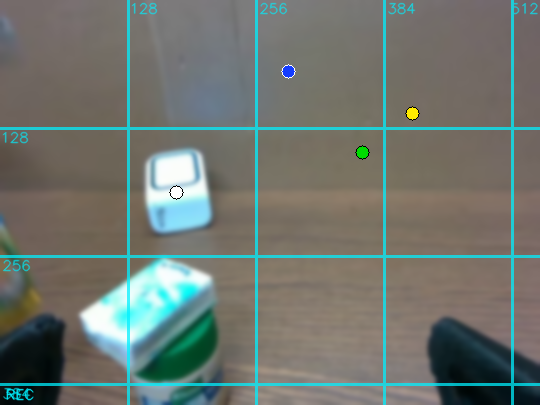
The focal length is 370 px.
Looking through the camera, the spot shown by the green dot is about 0.592 meters away.
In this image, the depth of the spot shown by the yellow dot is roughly 0.551 meters.
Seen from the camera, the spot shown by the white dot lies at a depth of 0.519 meters.
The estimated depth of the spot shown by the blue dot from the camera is 0.560 meters.
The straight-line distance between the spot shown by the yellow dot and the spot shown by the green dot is 0.092 meters.
